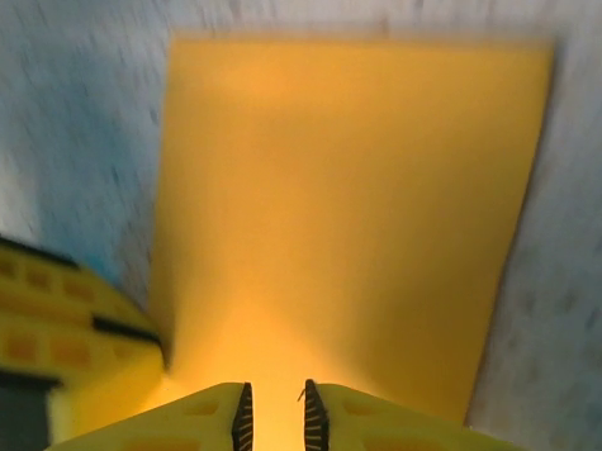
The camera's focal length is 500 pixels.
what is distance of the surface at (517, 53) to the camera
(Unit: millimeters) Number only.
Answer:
87
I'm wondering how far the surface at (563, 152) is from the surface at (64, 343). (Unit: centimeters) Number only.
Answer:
11.9
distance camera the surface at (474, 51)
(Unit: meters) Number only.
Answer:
0.091
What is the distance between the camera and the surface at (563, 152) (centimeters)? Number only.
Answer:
8.5
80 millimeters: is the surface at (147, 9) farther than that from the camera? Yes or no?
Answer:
Yes.
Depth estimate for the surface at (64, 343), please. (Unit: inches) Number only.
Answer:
4.8
